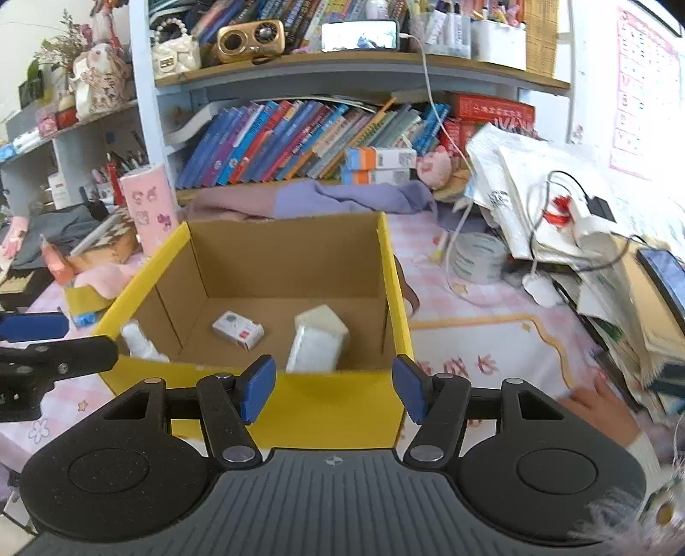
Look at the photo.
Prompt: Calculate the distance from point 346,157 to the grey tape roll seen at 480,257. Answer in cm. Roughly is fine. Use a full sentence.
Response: Between point 346,157 and the grey tape roll seen at 480,257, the distance is 36 cm.

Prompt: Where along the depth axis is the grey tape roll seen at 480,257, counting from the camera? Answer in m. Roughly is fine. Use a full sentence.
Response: The range from the camera to the grey tape roll seen at 480,257 is 0.41 m.

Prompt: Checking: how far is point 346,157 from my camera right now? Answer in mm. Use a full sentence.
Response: Point 346,157 lies at roughly 628 mm from the camera.

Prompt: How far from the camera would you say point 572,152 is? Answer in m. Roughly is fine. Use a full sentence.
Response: From the lens, point 572,152 is about 0.49 m away.

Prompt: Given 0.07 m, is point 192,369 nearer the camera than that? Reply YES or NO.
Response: NO

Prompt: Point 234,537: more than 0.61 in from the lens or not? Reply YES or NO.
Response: YES

